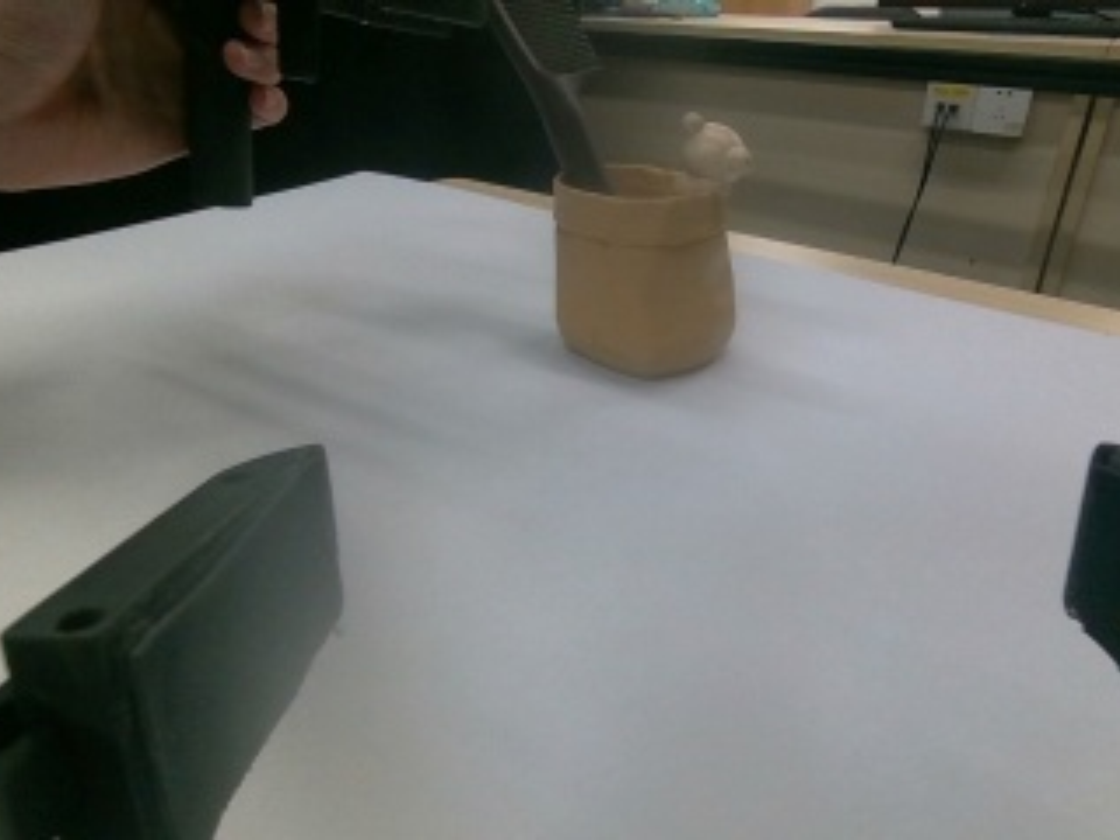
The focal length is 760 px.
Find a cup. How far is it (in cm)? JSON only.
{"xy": [645, 267], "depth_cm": 31.4}
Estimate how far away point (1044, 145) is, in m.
1.28
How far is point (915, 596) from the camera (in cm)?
22.1
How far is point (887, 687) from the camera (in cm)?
19.3
